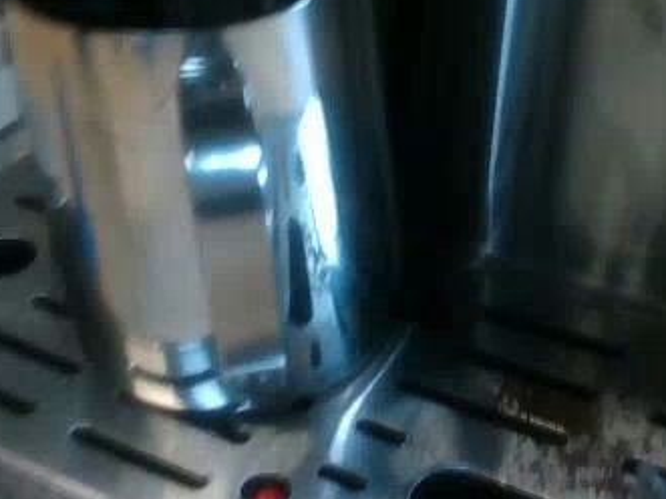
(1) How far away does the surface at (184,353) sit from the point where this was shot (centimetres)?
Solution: 26.6 cm
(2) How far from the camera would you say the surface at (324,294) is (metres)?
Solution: 0.261 m
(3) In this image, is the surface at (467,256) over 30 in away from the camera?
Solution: no
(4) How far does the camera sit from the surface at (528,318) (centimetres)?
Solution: 29.3 cm
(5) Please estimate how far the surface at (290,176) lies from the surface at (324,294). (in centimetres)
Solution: 3.2 cm
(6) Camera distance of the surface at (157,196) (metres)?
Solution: 0.241 m
